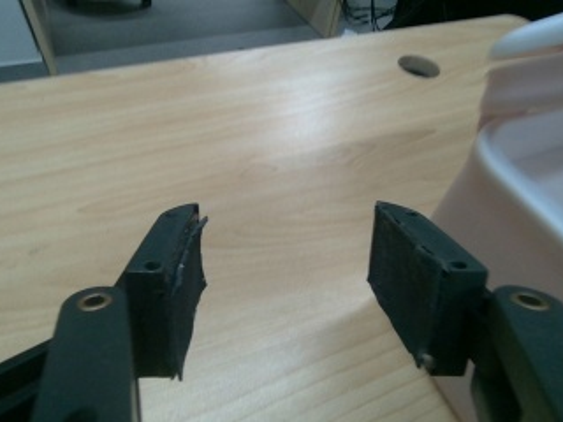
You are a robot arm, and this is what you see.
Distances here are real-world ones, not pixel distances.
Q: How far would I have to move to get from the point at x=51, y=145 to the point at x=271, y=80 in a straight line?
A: ~225mm
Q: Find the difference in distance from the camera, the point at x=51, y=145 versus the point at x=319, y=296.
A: ~52mm
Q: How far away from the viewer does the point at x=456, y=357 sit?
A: ~76mm
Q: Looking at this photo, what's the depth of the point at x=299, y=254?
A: ~273mm
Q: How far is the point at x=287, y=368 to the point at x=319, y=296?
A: ~52mm
